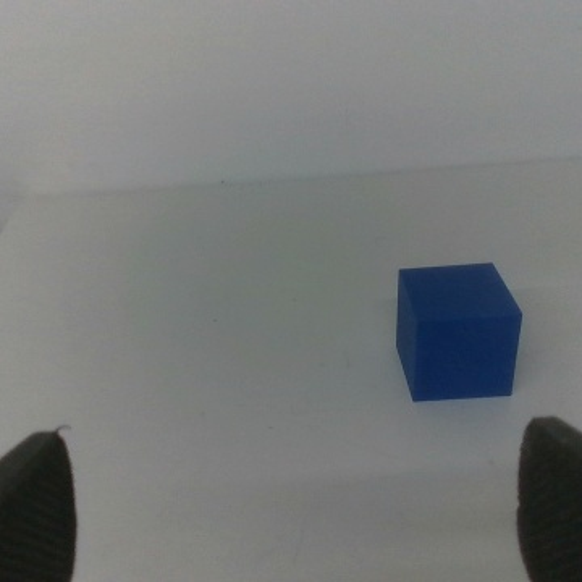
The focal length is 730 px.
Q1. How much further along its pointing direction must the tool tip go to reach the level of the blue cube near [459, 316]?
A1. About 0.221 m along the axis.

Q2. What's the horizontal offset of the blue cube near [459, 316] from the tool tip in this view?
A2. It's 0.086 m right.

